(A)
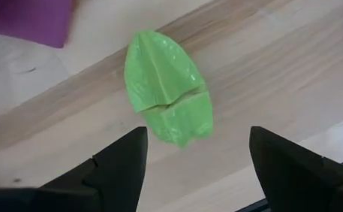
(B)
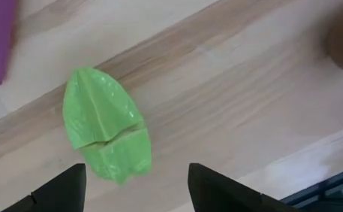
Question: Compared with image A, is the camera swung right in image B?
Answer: yes

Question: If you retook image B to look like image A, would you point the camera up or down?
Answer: down

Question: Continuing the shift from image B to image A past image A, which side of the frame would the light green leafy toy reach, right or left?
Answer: right

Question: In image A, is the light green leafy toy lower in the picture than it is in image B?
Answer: no

